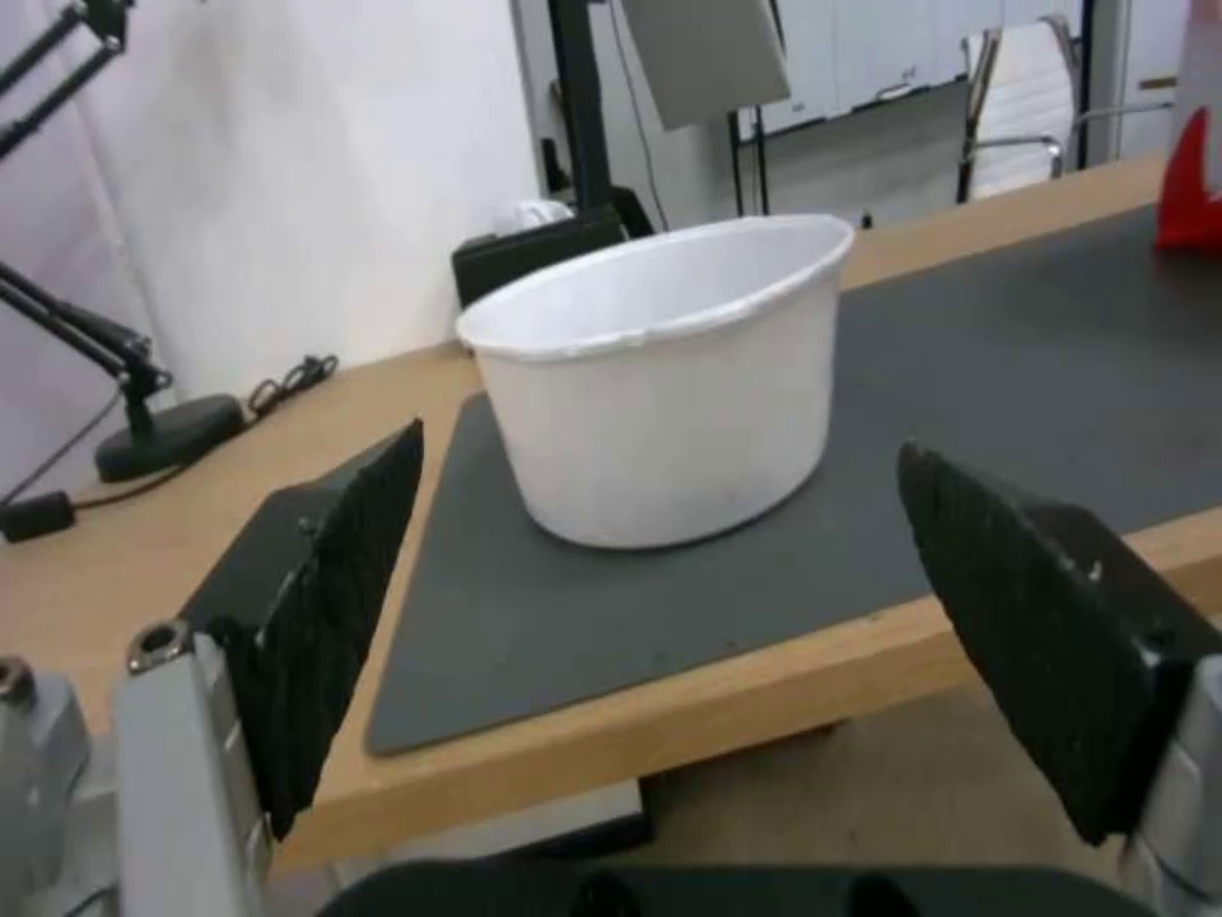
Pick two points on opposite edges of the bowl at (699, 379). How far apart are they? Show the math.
Physical size ≈ 17.8 cm
Edges: (503, 438), (834, 340)
Size in the image = √((834 − 503)² + (438 − 340)²) = 345 px
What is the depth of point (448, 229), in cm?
82.9
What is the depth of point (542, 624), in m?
0.294
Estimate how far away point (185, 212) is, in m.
0.798
